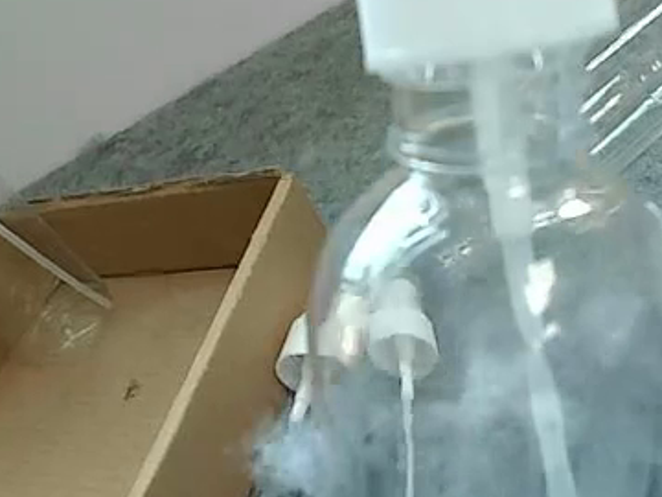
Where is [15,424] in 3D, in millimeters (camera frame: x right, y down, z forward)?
(-117, 66, 321)

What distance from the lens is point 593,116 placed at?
299 mm

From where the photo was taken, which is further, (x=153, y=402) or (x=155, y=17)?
(x=155, y=17)

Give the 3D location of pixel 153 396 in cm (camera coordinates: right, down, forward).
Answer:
(-6.2, 5.2, 29.7)

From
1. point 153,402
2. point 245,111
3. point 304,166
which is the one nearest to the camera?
point 153,402

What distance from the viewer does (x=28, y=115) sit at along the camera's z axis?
440mm

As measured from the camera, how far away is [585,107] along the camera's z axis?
0.304 m

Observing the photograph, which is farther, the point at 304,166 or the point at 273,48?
the point at 273,48

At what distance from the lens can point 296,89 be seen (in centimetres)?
40.6

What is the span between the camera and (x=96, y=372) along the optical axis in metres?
0.321

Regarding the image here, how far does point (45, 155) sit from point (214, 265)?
6.60 inches

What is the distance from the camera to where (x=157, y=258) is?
1.112ft

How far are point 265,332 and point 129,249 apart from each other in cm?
10.5

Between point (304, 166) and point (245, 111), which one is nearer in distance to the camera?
point (304, 166)

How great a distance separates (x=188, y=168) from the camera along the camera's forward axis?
1.306 feet

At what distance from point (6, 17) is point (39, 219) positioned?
0.134 metres

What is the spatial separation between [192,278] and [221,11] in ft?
0.541

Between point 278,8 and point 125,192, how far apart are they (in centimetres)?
16.6

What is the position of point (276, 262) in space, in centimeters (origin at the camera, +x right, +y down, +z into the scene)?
(-1.7, 0.4, 26.5)

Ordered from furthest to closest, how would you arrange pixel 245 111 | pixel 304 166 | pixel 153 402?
pixel 245 111 > pixel 304 166 > pixel 153 402

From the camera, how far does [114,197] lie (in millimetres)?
326

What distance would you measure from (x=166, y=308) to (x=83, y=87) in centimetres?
16.1

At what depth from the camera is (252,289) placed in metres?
0.254
